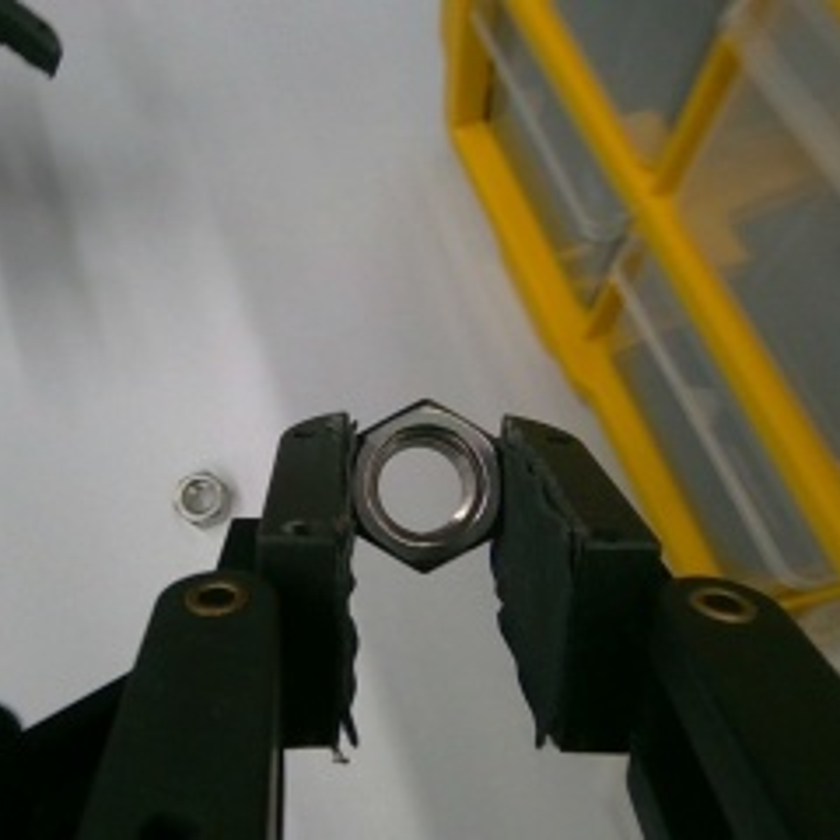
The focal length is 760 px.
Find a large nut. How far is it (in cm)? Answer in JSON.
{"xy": [425, 428], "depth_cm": 11.6}
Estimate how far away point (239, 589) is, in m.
0.072
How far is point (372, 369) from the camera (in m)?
0.349
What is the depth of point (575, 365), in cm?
31.7
